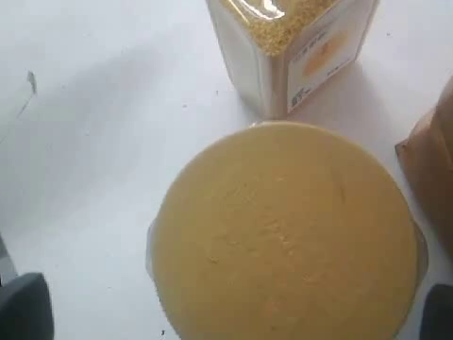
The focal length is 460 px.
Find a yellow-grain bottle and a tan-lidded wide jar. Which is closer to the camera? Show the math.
Yellow-grain bottle: at (293, 42), depth ≈ 20.9 cm
Tan-lidded wide jar: at (285, 254), depth ≈ 15.2 cm
Depths: 15.2 < 20.9
Answer: tan-lidded wide jar
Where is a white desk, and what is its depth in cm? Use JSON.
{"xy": [82, 143], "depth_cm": 34.1}
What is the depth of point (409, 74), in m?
0.32
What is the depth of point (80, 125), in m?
0.34
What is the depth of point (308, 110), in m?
0.33
